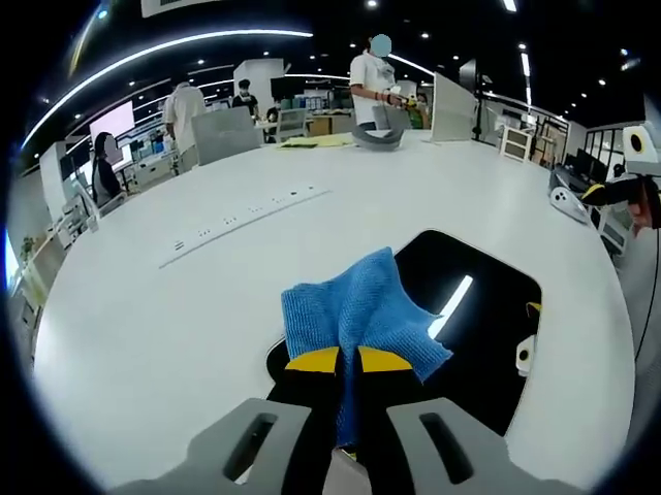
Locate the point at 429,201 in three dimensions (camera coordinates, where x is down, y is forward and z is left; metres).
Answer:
(-0.081, 0.323, -0.138)

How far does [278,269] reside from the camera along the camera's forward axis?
20.3cm

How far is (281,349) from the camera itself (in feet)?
0.435

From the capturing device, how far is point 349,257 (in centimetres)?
21.6

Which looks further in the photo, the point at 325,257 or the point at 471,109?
the point at 471,109

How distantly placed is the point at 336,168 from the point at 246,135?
1211 mm

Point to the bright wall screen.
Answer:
(106, 129)

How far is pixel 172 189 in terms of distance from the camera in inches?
18.80

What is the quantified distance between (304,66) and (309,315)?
23.365 feet

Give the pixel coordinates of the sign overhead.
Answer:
[180, 4]

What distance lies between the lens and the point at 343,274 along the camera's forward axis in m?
0.150

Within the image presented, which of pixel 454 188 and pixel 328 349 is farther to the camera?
pixel 454 188

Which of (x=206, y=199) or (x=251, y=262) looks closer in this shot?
(x=251, y=262)

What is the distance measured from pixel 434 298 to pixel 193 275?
0.238 m

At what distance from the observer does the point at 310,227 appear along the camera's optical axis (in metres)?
0.264

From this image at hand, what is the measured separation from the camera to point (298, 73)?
4.711 metres

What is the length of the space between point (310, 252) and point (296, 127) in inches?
122.55

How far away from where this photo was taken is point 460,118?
38.77 inches

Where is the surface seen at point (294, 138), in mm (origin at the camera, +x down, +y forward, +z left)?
(-471, 803, 196)
